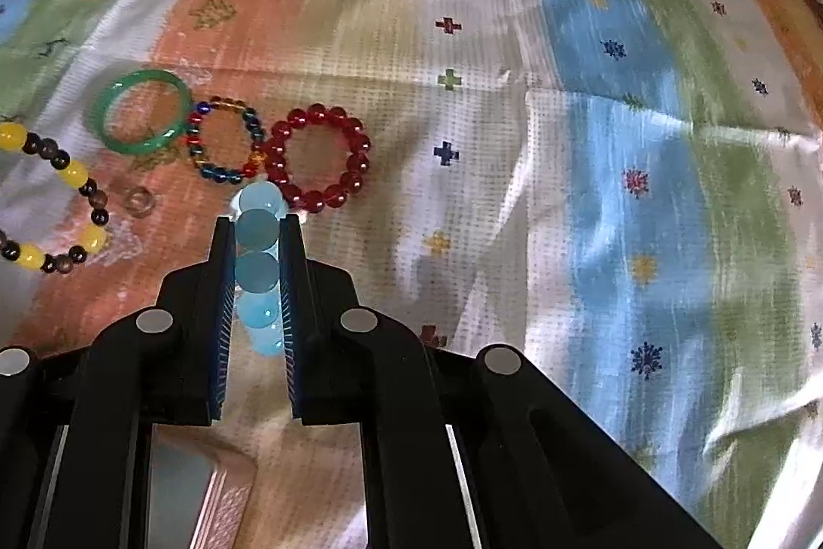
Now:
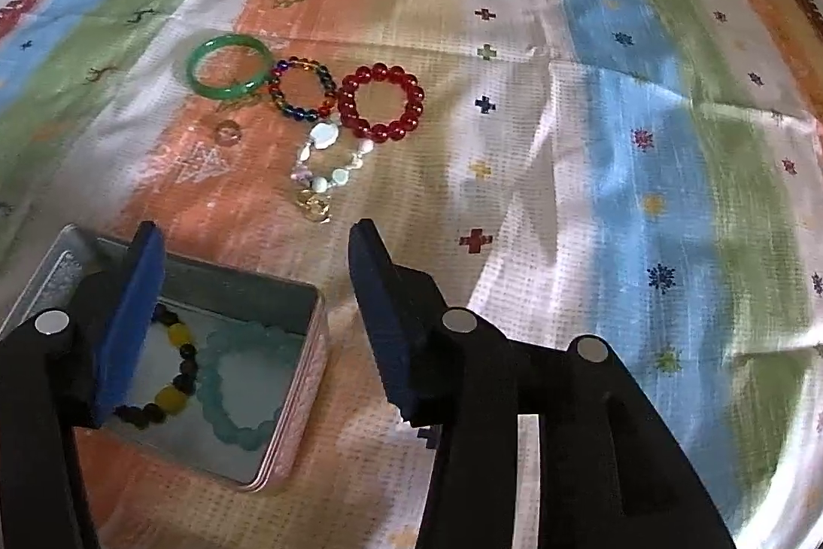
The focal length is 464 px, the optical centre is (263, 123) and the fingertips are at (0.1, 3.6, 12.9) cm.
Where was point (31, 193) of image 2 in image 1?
out of view
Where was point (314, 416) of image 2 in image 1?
[239, 540]
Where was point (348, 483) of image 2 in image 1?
out of view
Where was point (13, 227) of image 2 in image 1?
out of view
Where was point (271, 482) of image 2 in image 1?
out of view
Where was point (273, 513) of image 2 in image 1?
out of view
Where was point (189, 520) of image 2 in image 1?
out of view
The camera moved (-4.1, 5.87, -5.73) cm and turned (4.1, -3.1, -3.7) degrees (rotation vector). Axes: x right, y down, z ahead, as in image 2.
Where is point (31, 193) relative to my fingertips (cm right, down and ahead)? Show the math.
Match in image 1: out of view, so can't triangulate
Depth ≈ 32.1 cm
Right of the camera ≈ -17.8 cm
Down from the camera ≈ 5.4 cm
Offset = (right, down, depth) − fingertips = (-17.8, 5.4, 32.1) − (0.1, 3.6, 12.9) = (-17.9, 1.8, 19.2) cm
Would closing now pinch that exact spot? no
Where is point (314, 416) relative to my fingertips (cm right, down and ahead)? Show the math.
Match in image 1: (239, 540)
Lens distortion: too large to triangulate
Depth ≈ 19.6 cm
Right of the camera ≈ 2.5 cm
Down from the camera ≈ 14.5 cm
Offset = (right, down, depth) − fingertips = (2.5, 14.5, 19.6) − (0.1, 3.6, 12.9) = (2.4, 10.9, 6.7) cm
Would closing now pinch that exact spot? no
